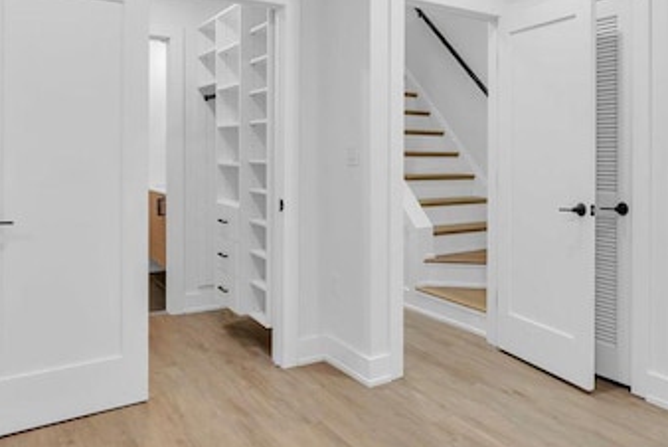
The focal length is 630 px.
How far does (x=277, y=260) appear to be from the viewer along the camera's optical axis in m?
3.61

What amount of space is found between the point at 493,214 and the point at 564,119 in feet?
2.76

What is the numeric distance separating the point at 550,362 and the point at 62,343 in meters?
2.38

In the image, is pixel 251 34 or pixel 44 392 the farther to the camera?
pixel 251 34

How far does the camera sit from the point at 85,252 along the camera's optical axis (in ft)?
9.80

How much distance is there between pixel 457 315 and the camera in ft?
14.2

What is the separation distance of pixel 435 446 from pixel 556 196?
4.66ft

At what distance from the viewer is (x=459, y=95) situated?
560cm

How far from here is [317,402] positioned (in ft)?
10.3

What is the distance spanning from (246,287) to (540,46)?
2.38 meters

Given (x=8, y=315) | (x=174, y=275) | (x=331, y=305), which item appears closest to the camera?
(x=8, y=315)

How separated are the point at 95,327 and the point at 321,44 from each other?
1.86m

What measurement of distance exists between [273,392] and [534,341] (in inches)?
56.3

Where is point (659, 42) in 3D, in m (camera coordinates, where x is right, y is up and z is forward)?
(1.58, 0.87, 2.80)

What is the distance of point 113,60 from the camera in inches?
116

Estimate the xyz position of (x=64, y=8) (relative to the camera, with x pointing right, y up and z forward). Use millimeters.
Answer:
(-1164, 945, 2806)

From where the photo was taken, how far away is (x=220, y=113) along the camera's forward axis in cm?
460

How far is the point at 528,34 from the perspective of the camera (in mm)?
3336

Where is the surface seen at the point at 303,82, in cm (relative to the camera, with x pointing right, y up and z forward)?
(-16, 81, 354)

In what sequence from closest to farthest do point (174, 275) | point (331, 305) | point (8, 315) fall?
point (8, 315)
point (331, 305)
point (174, 275)

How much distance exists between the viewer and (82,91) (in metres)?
2.89

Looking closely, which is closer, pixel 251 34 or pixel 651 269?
pixel 651 269
